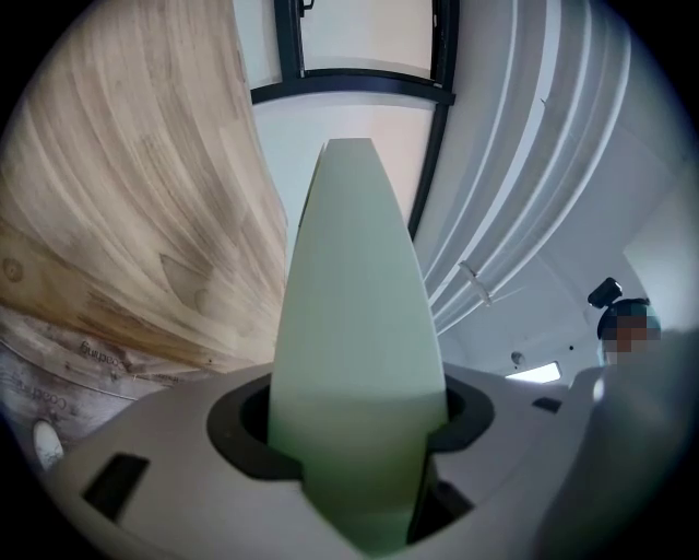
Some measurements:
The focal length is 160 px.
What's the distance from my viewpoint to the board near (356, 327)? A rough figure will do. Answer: about 80 mm
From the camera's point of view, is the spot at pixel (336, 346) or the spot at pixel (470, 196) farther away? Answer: the spot at pixel (470, 196)
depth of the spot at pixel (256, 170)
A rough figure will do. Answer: about 404 mm
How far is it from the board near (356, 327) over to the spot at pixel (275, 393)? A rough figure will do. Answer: about 49 mm
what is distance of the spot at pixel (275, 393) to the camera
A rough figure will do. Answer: about 63 mm
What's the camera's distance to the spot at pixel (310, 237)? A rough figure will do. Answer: about 106 mm
